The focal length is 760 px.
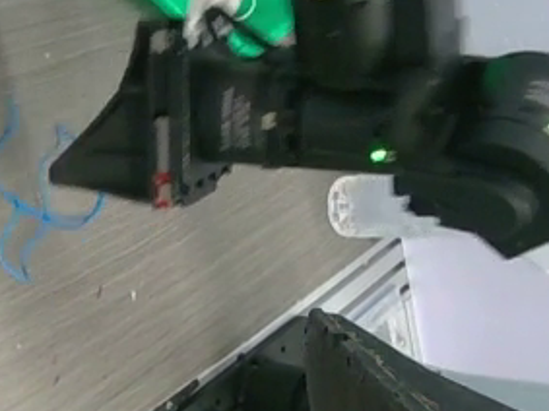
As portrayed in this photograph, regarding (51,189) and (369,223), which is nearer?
(51,189)

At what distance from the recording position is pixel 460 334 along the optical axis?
0.932 m

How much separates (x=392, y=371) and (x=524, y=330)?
0.829 m

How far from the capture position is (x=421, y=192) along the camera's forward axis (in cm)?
35.6

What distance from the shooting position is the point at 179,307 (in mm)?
629

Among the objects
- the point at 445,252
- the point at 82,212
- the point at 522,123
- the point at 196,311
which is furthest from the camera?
the point at 445,252

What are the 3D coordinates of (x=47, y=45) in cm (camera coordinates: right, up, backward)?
(-16.0, 11.3, -52.2)

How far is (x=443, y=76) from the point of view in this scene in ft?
1.134

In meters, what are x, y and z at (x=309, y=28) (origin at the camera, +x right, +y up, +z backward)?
(0.014, 0.077, -0.338)

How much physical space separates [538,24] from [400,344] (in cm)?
38.8

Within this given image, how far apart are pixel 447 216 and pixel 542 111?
0.194 feet

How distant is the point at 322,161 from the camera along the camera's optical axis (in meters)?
0.388

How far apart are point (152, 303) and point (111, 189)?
190mm

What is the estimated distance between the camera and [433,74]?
33.9 cm

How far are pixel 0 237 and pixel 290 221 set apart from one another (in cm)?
33.3

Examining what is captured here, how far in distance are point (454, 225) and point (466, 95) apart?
6.2cm

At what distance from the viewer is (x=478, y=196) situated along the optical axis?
34.4cm

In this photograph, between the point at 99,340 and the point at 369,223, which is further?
the point at 369,223

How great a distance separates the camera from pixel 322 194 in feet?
2.633

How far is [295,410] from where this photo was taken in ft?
2.084

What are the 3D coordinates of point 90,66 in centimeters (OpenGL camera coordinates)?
(-13.6, 10.3, -55.2)

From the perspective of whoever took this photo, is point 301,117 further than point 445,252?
No

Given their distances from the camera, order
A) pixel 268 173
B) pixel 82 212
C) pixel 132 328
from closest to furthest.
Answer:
1. pixel 82 212
2. pixel 132 328
3. pixel 268 173
